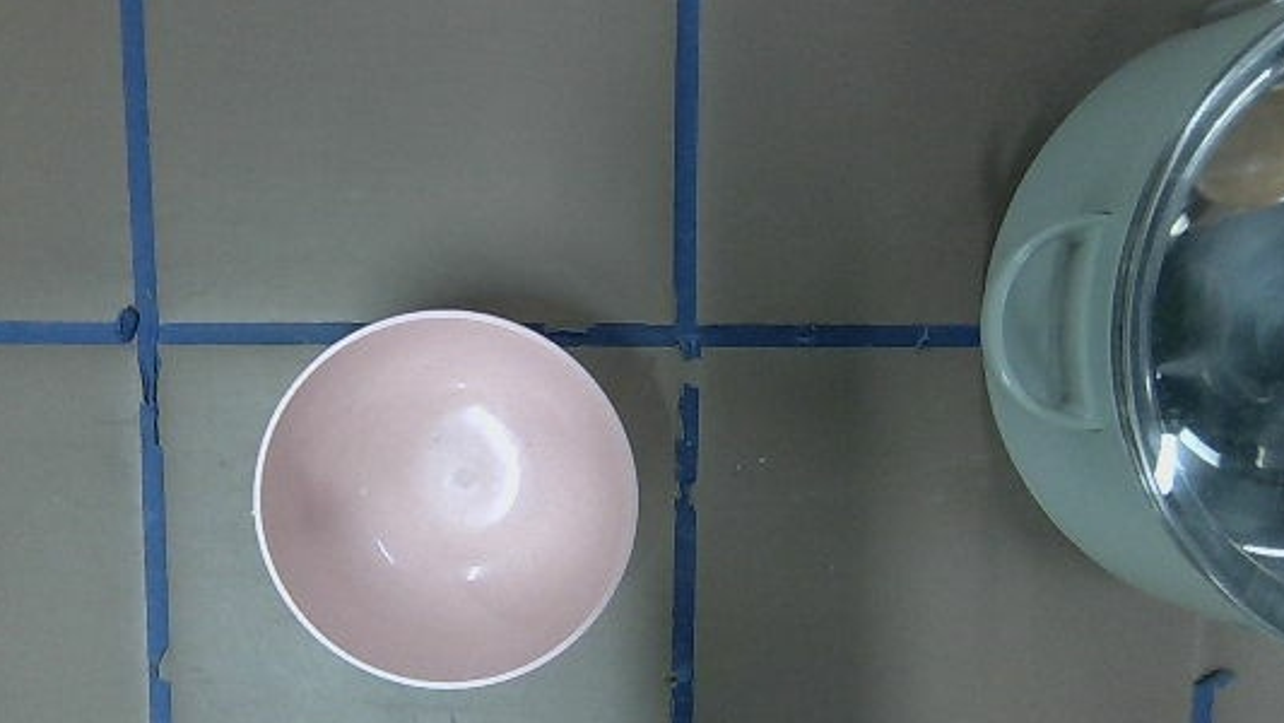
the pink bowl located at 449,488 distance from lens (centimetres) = 49
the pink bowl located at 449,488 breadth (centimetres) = 15
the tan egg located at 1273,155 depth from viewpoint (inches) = 16
